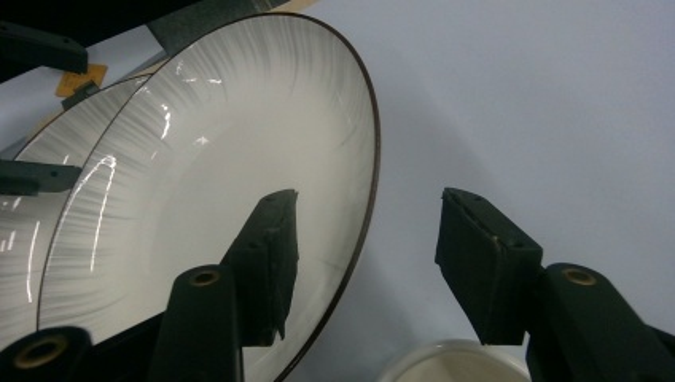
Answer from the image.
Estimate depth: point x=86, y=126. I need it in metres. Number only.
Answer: 0.212
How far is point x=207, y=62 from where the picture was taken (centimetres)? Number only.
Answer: 20.7
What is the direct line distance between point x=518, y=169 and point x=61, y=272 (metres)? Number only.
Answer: 0.262
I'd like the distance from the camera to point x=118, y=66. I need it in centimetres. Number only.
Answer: 122.2
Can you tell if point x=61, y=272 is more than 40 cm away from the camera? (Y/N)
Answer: N
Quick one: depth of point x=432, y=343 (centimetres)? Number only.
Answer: 16.8
